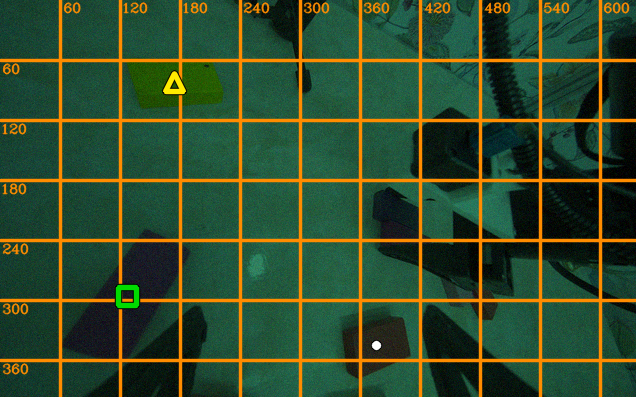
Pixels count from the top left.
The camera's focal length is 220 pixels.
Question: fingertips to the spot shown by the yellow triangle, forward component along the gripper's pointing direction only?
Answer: Around 12.4 cm forward.

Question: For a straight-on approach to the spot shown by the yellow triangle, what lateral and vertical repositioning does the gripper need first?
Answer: 10.7 cm left and 8.2 cm up should do it.

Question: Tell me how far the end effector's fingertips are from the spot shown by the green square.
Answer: Roughly 10.8 cm.

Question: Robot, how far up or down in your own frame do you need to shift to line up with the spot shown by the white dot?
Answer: A correction of 9.9 cm down.

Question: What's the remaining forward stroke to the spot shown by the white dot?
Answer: Approximately 4.8 cm.

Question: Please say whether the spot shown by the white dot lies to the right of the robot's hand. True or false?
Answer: True

